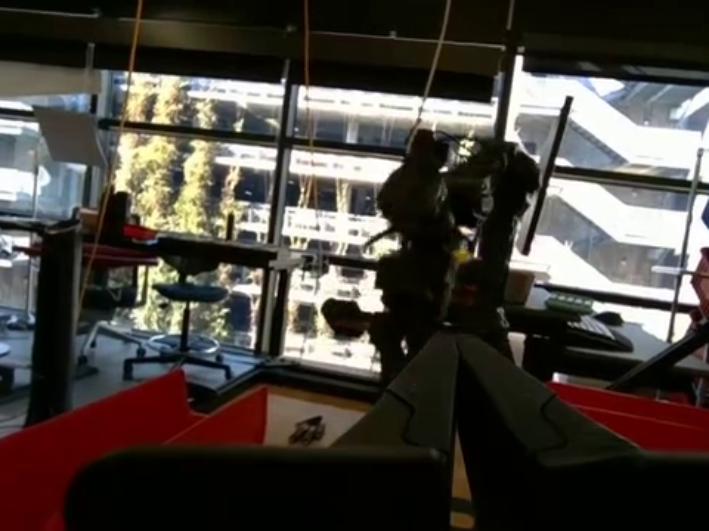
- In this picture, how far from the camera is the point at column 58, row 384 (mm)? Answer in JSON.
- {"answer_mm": 2305}
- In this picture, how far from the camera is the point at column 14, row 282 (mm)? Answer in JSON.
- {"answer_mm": 3724}
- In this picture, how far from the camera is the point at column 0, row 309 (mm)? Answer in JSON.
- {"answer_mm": 3759}
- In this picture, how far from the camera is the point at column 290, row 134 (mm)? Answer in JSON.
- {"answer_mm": 3506}
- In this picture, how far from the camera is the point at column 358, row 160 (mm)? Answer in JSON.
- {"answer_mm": 3400}
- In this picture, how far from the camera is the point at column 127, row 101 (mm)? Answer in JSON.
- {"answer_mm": 3767}
